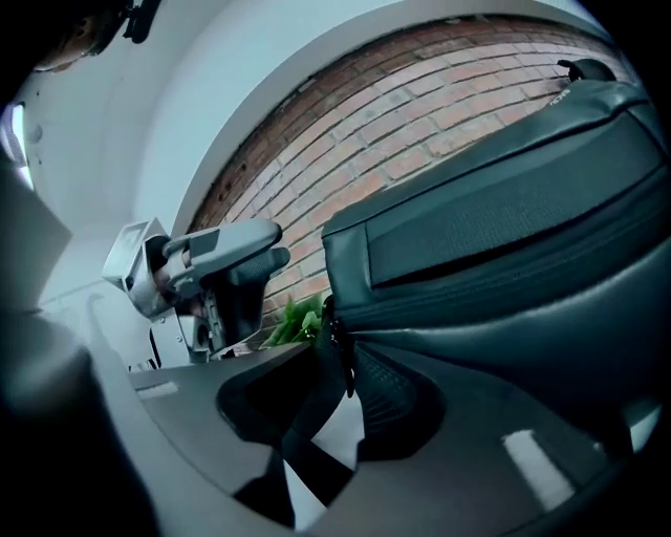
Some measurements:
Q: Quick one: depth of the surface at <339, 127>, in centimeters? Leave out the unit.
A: 35.4
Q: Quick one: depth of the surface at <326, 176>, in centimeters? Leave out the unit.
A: 40.5
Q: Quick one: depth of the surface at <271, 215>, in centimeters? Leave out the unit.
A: 50.4
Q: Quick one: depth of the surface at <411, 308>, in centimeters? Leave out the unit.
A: 9.0
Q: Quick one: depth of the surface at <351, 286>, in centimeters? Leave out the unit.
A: 11.3
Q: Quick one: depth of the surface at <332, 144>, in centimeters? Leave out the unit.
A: 37.4
